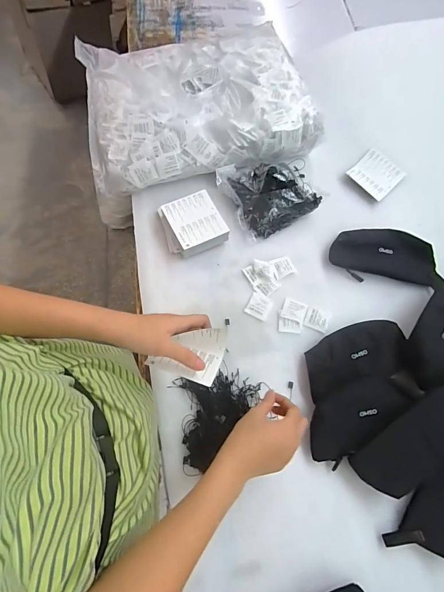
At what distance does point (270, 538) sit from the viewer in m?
0.47

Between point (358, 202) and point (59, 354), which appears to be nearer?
point (59, 354)

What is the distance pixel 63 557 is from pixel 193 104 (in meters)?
0.67

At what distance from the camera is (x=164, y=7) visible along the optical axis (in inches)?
36.49

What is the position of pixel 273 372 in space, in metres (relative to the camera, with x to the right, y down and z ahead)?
(0.085, 0.124, 0.558)

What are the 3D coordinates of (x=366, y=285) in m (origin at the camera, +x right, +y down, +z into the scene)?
(0.266, -0.018, 0.628)

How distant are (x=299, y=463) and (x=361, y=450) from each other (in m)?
0.09

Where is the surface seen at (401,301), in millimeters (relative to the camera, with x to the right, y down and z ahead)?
(324, 10, 619)

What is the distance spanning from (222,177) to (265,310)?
10.52 inches

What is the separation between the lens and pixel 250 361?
56.4cm

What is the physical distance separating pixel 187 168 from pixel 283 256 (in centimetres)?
24.6

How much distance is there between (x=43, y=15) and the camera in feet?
5.09

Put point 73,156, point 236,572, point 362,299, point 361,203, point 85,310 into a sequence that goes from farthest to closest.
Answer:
point 73,156 > point 361,203 > point 362,299 > point 236,572 > point 85,310

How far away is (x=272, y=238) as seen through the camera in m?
0.65

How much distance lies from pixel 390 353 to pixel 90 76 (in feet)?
2.57

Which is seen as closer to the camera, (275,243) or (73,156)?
(275,243)

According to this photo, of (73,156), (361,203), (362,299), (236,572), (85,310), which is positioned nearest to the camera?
(85,310)

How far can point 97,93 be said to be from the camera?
0.69 meters

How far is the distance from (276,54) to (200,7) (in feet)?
1.25

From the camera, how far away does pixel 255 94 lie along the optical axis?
0.68 meters

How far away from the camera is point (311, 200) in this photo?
65.3 cm

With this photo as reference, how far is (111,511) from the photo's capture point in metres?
0.33
